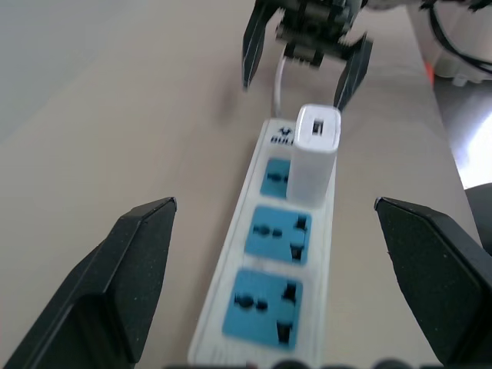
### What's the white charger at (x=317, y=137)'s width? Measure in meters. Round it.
0.02

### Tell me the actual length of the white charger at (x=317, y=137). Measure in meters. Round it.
0.06

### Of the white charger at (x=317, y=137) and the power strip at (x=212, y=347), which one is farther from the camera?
white charger

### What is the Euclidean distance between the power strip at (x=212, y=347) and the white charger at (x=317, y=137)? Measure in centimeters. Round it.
11

